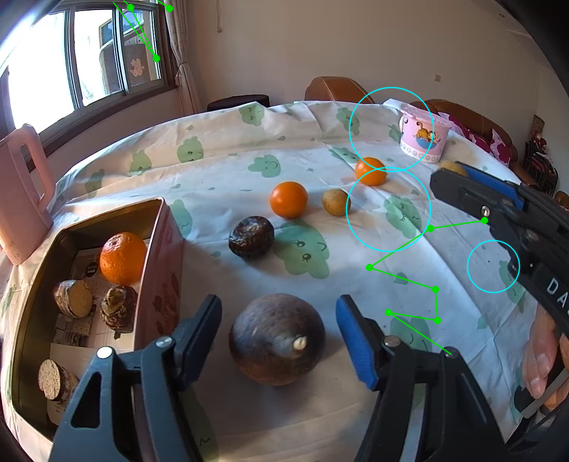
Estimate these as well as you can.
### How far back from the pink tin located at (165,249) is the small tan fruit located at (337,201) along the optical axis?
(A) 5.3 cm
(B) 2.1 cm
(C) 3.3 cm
(A)

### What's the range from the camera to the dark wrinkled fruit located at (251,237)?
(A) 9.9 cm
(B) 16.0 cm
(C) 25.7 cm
(B)

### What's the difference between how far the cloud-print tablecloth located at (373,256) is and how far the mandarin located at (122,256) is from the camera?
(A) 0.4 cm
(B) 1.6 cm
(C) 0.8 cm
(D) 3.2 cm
(D)

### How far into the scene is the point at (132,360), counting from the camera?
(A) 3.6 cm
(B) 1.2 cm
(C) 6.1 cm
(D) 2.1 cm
(C)

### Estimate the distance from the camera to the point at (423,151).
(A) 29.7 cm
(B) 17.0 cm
(A)

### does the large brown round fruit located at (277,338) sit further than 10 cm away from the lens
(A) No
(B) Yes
(A)

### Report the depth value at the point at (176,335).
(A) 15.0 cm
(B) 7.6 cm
(B)

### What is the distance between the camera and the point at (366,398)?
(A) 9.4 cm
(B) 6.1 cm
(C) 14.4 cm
(A)

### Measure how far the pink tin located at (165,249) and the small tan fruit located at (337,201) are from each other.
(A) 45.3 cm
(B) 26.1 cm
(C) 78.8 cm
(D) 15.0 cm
(D)

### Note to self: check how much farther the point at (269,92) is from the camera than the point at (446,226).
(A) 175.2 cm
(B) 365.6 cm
(A)

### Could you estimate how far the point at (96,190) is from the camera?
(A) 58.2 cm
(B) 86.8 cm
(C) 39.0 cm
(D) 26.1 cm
(D)

